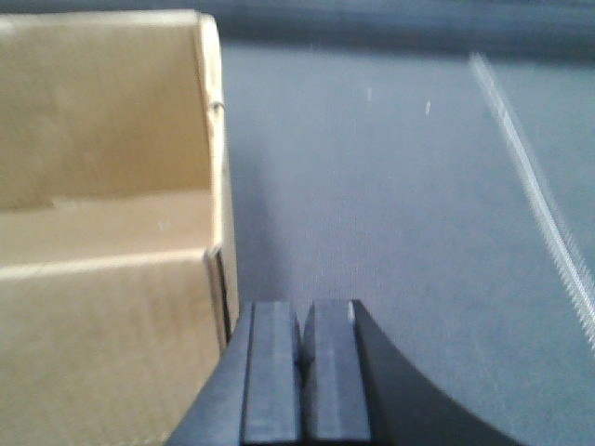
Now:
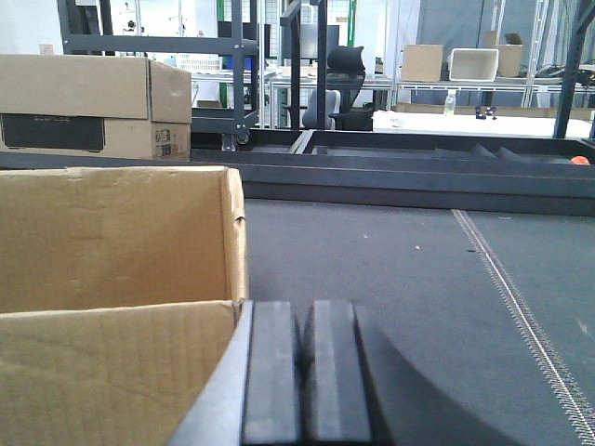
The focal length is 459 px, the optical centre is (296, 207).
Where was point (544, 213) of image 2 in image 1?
[573, 59]
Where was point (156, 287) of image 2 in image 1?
[131, 166]
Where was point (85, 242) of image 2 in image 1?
[37, 116]
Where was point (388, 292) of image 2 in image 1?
[392, 162]
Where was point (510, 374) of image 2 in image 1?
[519, 260]
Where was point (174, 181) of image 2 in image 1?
[134, 39]
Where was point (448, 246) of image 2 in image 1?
[462, 104]
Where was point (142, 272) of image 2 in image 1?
[112, 150]
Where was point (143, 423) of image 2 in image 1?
[112, 381]
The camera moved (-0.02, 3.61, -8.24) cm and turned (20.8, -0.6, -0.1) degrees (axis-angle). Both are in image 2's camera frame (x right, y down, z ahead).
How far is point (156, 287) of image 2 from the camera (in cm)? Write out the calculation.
In image 1: (131, 166)
Lens distortion: small
Without the rotation = (131, 166) rotated by (-20.8, 0.6, 0.1) degrees = (131, 336)
Parallax in y = 336 - 287 = 49 px
Pixels from centre = 336 - 207 = 129 px
Depth = (focal length * move down - pixels from centre * move ahead) / parallax = (459 * 3.61 - 129 * (-8.24)) / 49 = (1656.99 - (-1062.96)) / 49 = 2719.95 / 49 = 55.5 cm
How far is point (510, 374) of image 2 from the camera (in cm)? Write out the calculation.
In image 1: (519, 260)
Lens distortion: small
Without the rotation = (519, 260) rotated by (-20.8, 0.6, 0.1) degrees = (552, 446)
Parallax in y = 446 - 374 = 72 px
Pixels from centre = 446 - 207 = 239 px
Depth = (focal length * move down - pixels from centre * move ahead) / parallax = (459 * 3.61 - 239 * (-8.24)) / 72 = (1656.99 - (-1969.36)) / 72 = 3626.35 / 72 = 50.4 cm
